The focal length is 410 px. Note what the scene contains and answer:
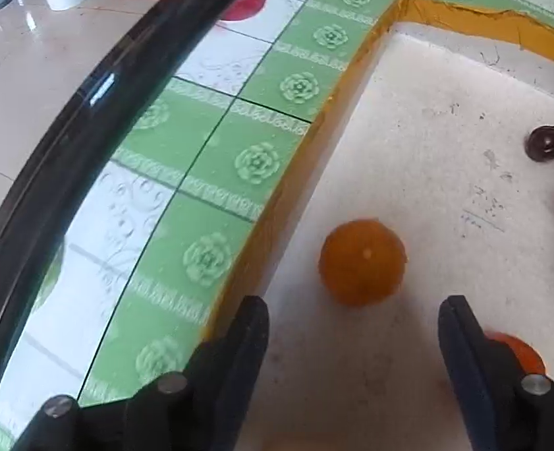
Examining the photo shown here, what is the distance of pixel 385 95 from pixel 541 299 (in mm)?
130

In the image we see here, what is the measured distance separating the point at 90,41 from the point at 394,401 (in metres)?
1.609

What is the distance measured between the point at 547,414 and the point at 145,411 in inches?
3.12

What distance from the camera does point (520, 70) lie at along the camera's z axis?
0.654 ft

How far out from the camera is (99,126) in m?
0.191

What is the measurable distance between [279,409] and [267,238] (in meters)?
0.064

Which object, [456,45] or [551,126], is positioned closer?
[551,126]

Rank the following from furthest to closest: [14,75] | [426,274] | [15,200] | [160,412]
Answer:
[14,75], [15,200], [426,274], [160,412]

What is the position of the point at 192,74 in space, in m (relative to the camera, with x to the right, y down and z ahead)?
(-0.050, -0.082, 0.212)

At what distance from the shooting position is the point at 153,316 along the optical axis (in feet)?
0.522

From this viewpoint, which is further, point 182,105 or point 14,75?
point 14,75

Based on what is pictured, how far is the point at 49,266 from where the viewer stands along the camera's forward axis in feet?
0.548

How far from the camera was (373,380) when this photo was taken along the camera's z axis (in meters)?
0.144

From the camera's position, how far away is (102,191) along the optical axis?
0.181 m

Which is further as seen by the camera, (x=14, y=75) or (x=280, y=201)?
(x=14, y=75)

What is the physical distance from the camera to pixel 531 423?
0.062 metres

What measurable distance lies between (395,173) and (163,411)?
14.6cm

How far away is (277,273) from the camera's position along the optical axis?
0.163 metres

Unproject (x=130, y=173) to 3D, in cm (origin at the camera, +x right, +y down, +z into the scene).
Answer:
(-7.1, -2.4, 18.6)

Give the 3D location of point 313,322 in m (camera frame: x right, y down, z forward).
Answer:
(0.013, 0.038, 0.154)

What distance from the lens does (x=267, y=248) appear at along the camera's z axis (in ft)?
0.486

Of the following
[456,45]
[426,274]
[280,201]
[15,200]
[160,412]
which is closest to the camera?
[160,412]

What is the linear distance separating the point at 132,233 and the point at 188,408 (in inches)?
4.34
